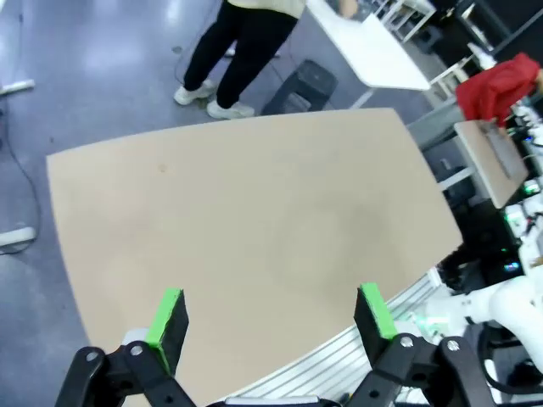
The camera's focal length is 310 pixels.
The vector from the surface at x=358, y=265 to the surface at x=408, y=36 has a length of 449.0 centimeters.
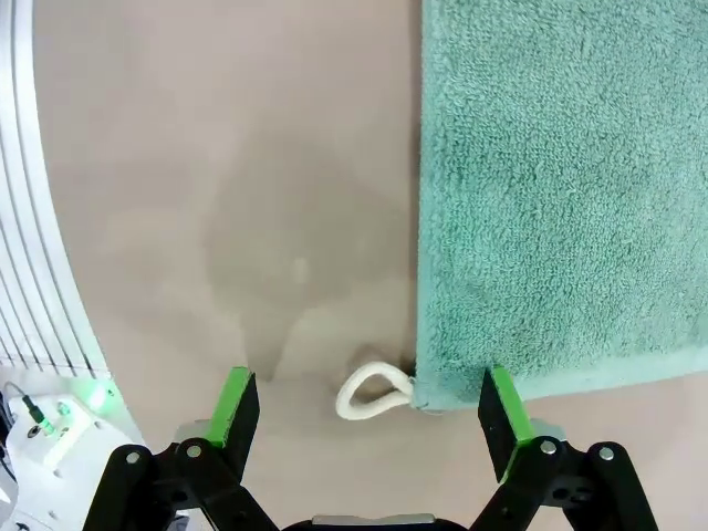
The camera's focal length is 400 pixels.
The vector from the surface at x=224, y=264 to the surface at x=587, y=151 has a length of 12.6 centimeters.
